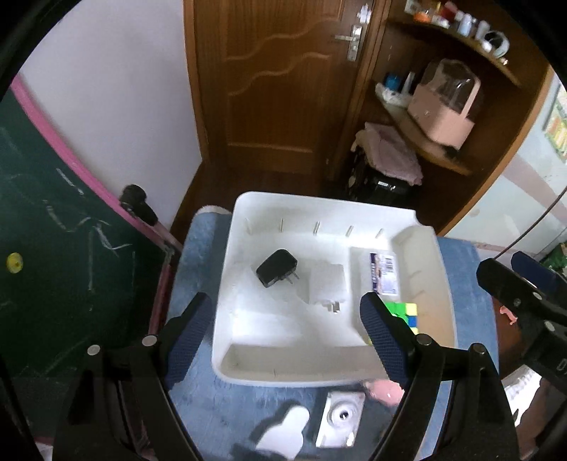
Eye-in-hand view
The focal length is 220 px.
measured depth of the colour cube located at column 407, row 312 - 253 millimetres
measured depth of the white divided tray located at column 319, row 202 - 308 millimetres
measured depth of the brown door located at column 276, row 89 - 907 millimetres
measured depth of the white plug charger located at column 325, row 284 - 299 millimetres
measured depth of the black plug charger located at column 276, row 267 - 310 millimetres
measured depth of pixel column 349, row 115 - 974 millimetres
